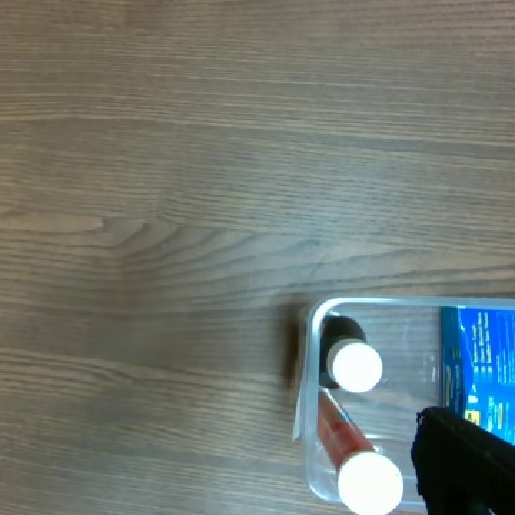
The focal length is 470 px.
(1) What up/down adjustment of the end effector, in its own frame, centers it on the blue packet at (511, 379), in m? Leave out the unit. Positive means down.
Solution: 0.161
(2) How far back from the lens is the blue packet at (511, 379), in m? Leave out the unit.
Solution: 0.346
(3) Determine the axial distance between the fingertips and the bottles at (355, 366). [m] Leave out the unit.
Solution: 0.151
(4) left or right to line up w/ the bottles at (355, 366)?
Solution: right
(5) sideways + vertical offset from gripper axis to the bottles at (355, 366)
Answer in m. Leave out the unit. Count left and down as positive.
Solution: (-0.099, 0.108)
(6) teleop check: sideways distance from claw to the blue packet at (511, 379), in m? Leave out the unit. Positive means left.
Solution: -0.241
